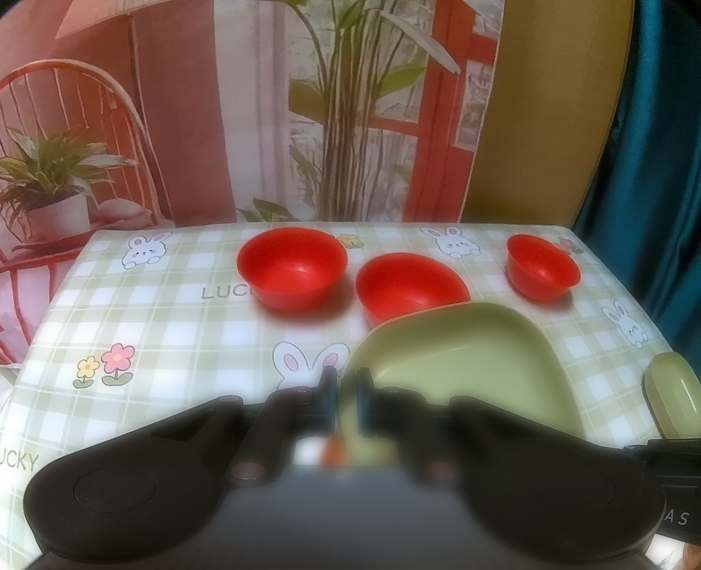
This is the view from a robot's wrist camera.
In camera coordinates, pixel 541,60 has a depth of 324mm.
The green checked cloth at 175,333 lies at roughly 301mm from the camera.
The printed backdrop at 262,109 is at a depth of 368mm.
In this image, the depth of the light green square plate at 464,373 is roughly 183mm.
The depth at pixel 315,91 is 360mm.
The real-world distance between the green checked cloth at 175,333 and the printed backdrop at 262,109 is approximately 295mm.
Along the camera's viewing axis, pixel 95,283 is 341mm out.
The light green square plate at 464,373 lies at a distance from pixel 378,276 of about 172mm.
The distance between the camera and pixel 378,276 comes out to 339mm.
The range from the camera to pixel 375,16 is 287mm.
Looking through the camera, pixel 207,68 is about 302mm away.
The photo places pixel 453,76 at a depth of 357mm.
